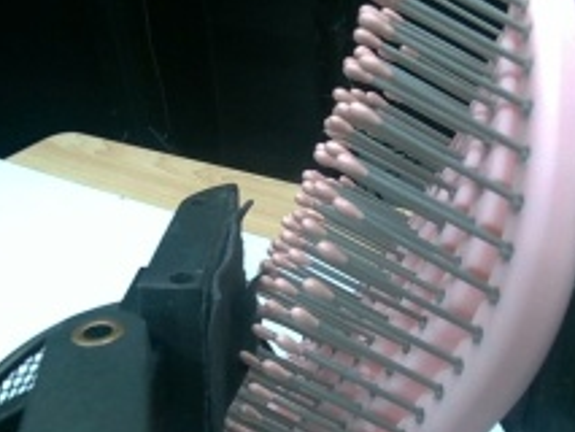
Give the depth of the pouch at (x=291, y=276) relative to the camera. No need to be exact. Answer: This photo doesn't show any pouch.
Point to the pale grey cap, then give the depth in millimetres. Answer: I don't see a pale grey cap.
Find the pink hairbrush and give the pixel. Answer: (x=457, y=263)
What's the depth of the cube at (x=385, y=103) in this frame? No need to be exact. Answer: There isn't a cube in this view.
